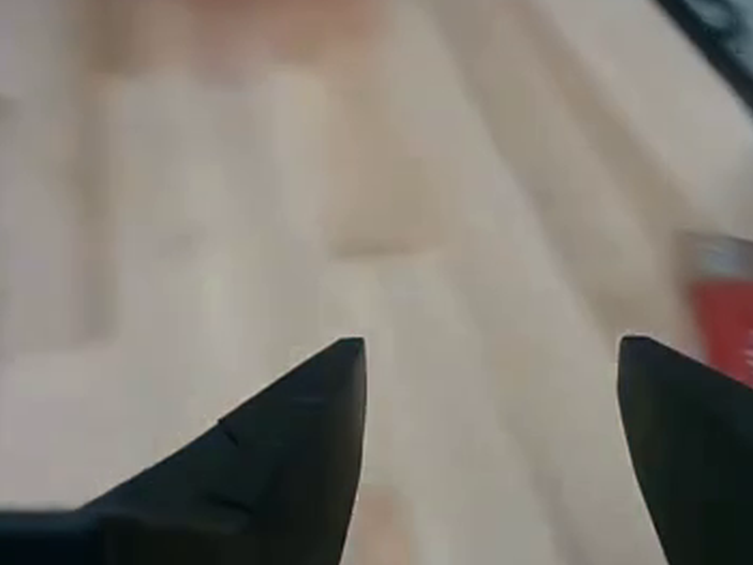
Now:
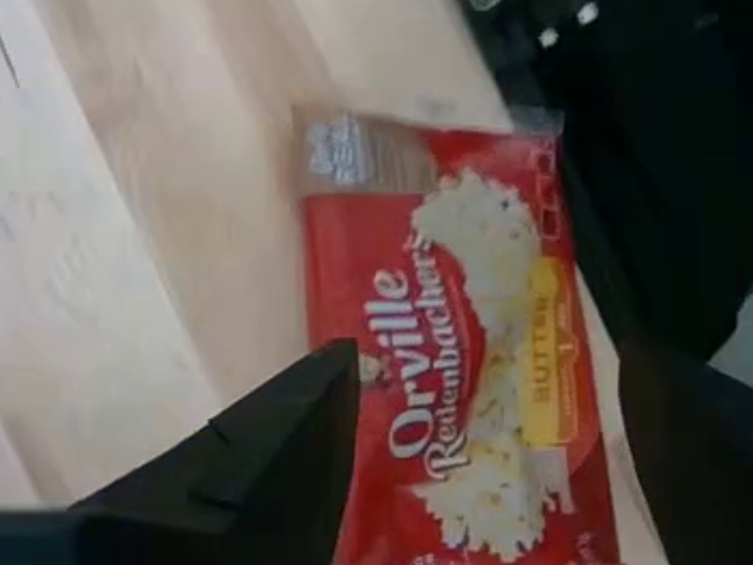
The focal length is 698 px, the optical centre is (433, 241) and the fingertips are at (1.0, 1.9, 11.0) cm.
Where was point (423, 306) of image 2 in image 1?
out of view
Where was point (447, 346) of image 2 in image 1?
out of view
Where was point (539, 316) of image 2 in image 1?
out of view
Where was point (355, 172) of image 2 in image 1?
[731, 269]
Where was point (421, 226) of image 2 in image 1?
out of view
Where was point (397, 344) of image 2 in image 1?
out of view
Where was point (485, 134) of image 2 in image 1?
out of view
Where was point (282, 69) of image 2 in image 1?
[666, 211]
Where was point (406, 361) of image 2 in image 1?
out of view
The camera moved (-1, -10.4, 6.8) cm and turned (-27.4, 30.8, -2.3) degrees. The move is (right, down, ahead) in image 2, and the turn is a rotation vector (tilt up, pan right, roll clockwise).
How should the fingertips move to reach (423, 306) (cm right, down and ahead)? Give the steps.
Match in image 1: out of view, so can't triangulate
Depth by eye ≈ 20.4 cm
Right of the camera = (x − centre x) × depth ÷ focal length = (423 − 433) × 20.4 ÷ 698 = -0.3 cm
Down from the camera = (y − centre y) × depth ÷ focal length = (306 − 241) × 20.4 ÷ 698 = 1.9 cm
Offset = (right, down, depth) − fingertips = (-0.3, 1.9, 20.4) − (1.0, 1.9, 11.0) = (-1.3, 0.0, 9.4) cm
Between the fingers? no
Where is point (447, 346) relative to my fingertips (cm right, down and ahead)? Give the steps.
Match in image 1: out of view, so can't triangulate
Depth by eye ≈ 20.4 cm
Right of the camera = (x − centre x) × depth ÷ focal length = (447 − 433) × 20.4 ÷ 698 = 0.4 cm
Down from the camera = (y − centre y) × depth ÷ focal length = (346 − 241) × 20.4 ÷ 698 = 3.1 cm
Offset = (right, down, depth) − fingertips = (0.4, 3.1, 20.4) − (1.0, 1.9, 11.0) = (-0.6, 1.2, 9.4) cm
Between the fingers? no
